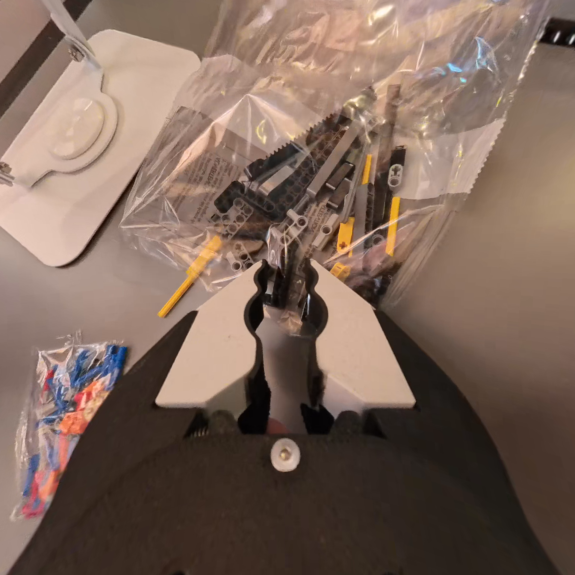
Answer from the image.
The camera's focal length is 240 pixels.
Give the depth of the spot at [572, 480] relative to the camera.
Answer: Approx. 10.8 cm.
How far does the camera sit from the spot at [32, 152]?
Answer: Approx. 23.5 cm.
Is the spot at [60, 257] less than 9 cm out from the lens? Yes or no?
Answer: No.
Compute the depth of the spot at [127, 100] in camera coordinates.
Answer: Approx. 22.4 cm.
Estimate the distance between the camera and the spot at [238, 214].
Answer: Approx. 16.7 cm.
